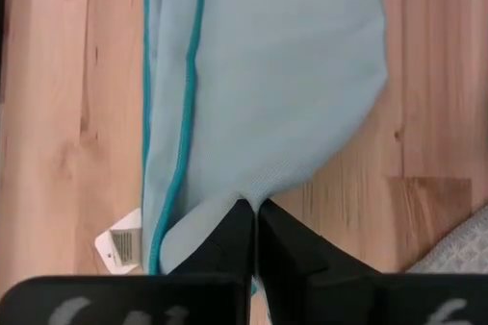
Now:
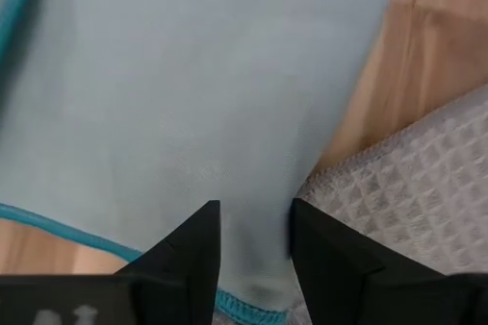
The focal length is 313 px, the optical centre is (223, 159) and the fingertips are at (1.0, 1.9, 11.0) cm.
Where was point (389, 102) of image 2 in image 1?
[409, 240]
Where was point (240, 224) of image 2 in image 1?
out of view
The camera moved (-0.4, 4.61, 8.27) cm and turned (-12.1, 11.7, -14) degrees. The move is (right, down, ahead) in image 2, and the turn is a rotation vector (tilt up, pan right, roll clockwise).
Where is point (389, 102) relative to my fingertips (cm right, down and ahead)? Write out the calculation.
Match in image 1: (409, 240)
Lens distortion: small
Without the rotation = (409, 240) rotated by (12.1, -11.7, 14) degrees = (312, 199)
Parallax in y = 199 - 102 = 97 px
Pixels from centre = 199 - 159 = 40 px
Depth = (focal length × move down - pixels from centre × move ahead) / parallax = (313 × 4.61 - 40 × 8.27) / 97 = (1442.93 - 330.8) / 97 = 1112.13 / 97 = 11.5 cm
Right of the camera = (x - centre x) × depth / focal length = (389 - 223) × 11.5 / 313 = 6.1 cm
Down from the camera = (y - centre y) × depth / focal length = (102 - 159) × 11.5 / 313 = -2.1 cm
Offset = (right, down, depth) - fingertips = (6.1, -2.1, 11.5) - (1.0, 1.9, 11.0) = (5.1, -4.0, 0.5) cm
Would closing now pinch that exact spot? no
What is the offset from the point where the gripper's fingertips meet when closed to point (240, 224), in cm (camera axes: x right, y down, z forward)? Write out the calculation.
Match in image 1: out of view, so can't triangulate
Depth ≈ 11.9 cm
Right of the camera = (x - centre x) × depth / focal length = (240 - 223) × 11.9 / 313 = 0.6 cm
Down from the camera = (y - centre y) × depth / focal length = (224 - 159) × 11.9 / 313 = 2.5 cm
Offset = (right, down, depth) - fingertips = (0.6, 2.5, 11.9) - (1.0, 1.9, 11.0) = (-0.4, 0.6, 0.9) cm
Would closing now pinch that exact spot? maybe
